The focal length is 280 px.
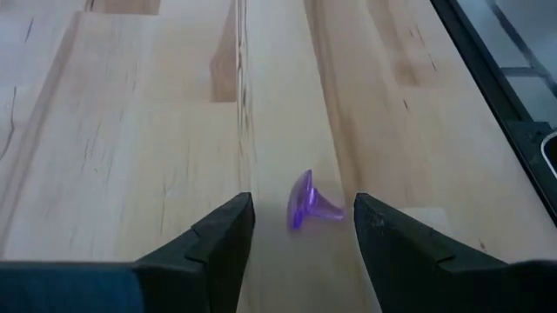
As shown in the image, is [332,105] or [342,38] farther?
[342,38]

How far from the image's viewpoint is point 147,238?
9.8 centimetres

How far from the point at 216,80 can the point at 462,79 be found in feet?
0.456

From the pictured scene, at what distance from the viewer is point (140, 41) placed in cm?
14.3

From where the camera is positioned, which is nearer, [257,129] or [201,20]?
[257,129]

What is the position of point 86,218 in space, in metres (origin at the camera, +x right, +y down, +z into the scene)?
(-0.069, 0.021, 0.099)

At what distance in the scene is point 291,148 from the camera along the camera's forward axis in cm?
12.4

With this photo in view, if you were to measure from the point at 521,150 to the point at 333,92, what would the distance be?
98mm

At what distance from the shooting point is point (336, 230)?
0.356 ft

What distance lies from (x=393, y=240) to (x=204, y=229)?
0.051 m

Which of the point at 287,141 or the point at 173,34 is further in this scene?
the point at 173,34

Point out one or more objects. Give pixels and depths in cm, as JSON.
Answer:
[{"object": "tiny purple trinket", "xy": [310, 204], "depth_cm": 11.2}]

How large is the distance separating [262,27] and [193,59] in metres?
0.046

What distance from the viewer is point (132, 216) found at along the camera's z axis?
101mm

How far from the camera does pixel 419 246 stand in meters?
0.066

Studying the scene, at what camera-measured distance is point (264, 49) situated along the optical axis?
0.151 m

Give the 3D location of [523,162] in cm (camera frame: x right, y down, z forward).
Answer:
(11.9, 0.2, 13.6)

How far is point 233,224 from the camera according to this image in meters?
0.077
